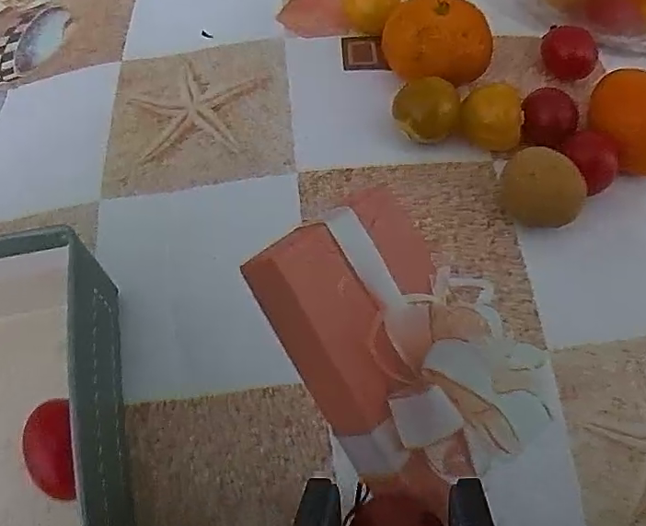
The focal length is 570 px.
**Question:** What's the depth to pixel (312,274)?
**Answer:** 6.2 in.

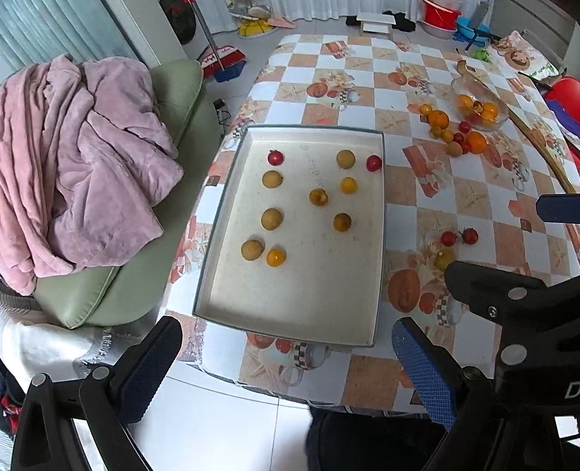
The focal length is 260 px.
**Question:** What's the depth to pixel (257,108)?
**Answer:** 17.0 in.

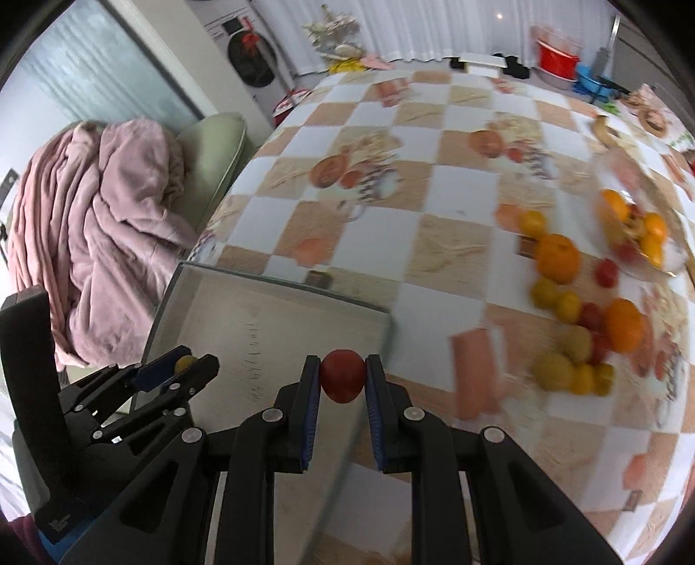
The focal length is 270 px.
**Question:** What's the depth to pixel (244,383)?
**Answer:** 7.6 in.

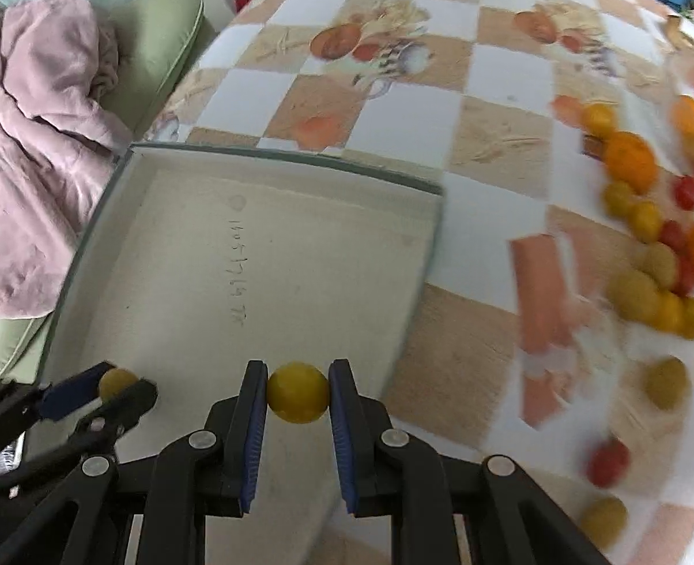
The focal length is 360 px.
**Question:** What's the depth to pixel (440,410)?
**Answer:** 6.1 in.

